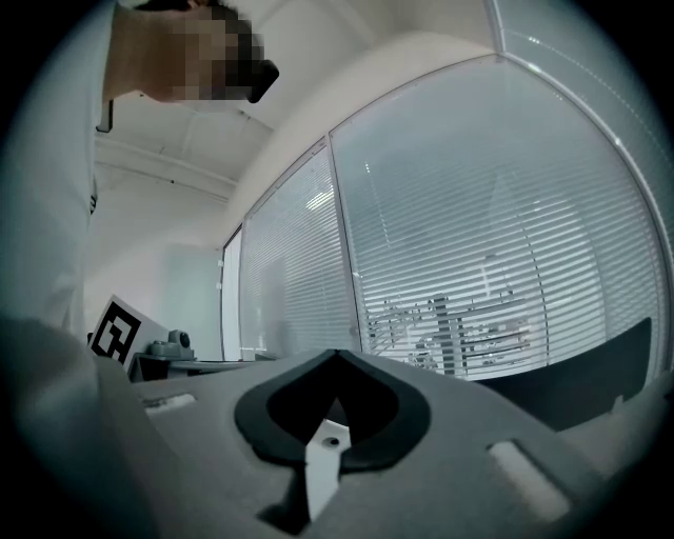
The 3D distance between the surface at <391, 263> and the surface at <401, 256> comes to 4.3 cm.
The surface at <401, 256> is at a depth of 50.2 cm.
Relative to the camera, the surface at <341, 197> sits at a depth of 69.5 cm.
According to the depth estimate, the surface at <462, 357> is 34.3 cm from the camera.
